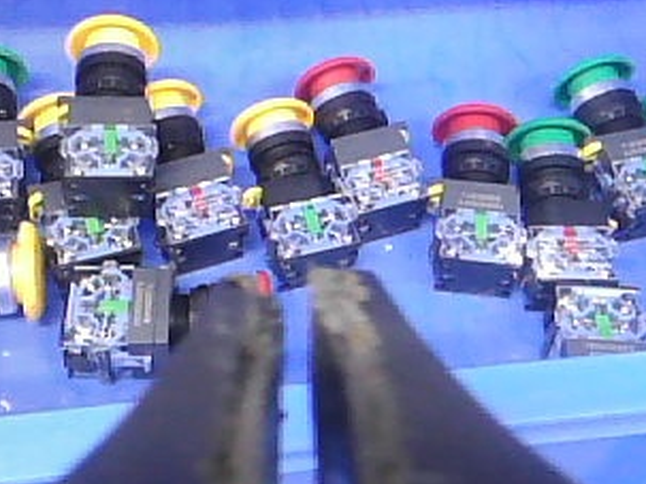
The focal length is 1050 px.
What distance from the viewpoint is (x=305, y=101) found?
46.3 cm

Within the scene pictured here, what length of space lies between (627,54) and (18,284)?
309 mm

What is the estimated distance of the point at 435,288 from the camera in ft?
1.45

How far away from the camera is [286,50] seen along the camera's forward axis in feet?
1.63

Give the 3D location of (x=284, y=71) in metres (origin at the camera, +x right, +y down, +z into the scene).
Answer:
(-0.018, -0.080, 0.492)

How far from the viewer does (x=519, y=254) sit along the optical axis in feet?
1.38

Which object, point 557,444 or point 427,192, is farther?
point 427,192

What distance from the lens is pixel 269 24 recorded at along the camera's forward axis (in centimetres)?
50.4

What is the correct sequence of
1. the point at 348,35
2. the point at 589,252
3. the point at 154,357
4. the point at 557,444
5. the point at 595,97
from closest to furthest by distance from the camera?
the point at 557,444 → the point at 154,357 → the point at 589,252 → the point at 595,97 → the point at 348,35

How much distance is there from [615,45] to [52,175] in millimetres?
280

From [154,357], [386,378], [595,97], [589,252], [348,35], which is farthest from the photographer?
[348,35]

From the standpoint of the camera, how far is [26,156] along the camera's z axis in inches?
17.08

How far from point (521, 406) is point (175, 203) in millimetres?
204

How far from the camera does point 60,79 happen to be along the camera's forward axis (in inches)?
18.66

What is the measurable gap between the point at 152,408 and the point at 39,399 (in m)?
0.33

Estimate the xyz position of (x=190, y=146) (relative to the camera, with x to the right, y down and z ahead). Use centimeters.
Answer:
(-5.5, -4.0, 43.4)

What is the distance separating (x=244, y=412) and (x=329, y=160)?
368 mm

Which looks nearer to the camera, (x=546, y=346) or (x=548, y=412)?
(x=548, y=412)

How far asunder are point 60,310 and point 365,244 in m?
0.13

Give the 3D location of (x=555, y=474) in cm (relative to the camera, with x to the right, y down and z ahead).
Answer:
(1.6, 1.6, 7.6)

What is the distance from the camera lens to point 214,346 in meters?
0.09

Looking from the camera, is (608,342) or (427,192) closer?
(608,342)

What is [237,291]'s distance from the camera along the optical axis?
0.339 ft
